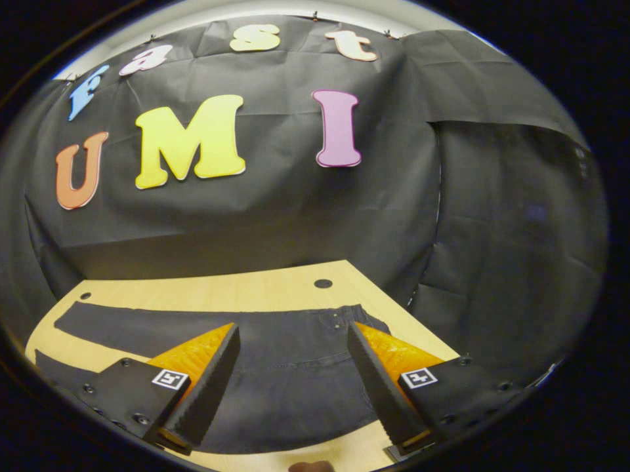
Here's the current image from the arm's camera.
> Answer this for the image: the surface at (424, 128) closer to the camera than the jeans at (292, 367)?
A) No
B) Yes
A
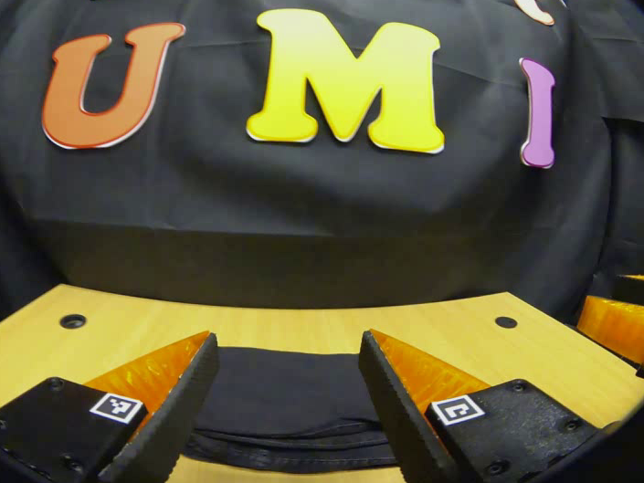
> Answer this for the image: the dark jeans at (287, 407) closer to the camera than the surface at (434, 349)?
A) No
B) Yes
B
